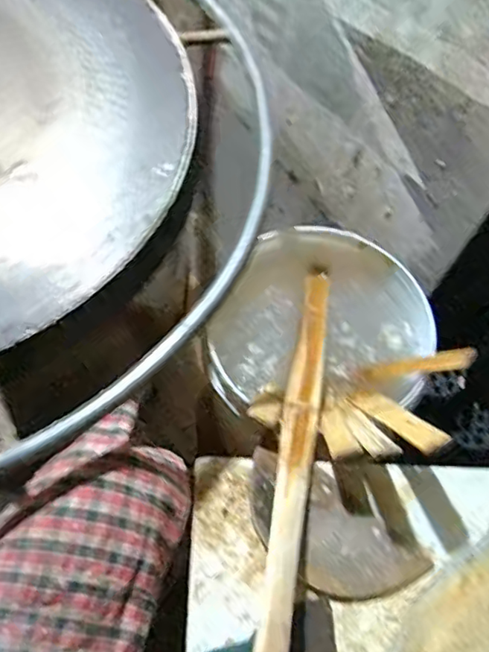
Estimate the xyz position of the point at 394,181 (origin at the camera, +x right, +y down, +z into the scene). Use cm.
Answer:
(21.4, -20.3, 85.9)

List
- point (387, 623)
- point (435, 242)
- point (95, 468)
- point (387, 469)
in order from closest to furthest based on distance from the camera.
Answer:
1. point (95, 468)
2. point (387, 623)
3. point (387, 469)
4. point (435, 242)

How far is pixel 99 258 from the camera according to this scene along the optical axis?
1.758 ft

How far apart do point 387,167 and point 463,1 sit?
23.4 centimetres

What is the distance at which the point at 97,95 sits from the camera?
24.75 inches

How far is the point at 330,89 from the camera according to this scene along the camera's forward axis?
0.889 metres

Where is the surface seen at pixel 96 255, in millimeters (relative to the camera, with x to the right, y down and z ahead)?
(-137, -63, 536)

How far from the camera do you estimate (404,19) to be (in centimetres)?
73.3

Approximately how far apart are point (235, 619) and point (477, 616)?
0.752ft

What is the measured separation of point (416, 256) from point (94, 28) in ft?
1.664

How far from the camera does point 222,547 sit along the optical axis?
575 millimetres

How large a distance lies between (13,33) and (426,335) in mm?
598

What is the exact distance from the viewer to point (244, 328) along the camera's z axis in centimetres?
77.2

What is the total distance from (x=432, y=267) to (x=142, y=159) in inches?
17.45

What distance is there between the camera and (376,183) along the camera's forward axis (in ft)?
2.929

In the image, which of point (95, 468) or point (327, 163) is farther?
point (327, 163)

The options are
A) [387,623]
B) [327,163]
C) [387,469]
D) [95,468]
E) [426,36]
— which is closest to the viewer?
[95,468]

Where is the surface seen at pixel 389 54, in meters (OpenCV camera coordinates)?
(0.182, -0.340, 0.772)

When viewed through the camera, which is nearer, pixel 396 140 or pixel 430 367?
pixel 430 367

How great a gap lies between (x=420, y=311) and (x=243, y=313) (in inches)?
9.08

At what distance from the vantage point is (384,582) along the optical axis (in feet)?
1.864

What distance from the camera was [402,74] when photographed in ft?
2.523

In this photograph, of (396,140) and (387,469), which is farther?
(396,140)
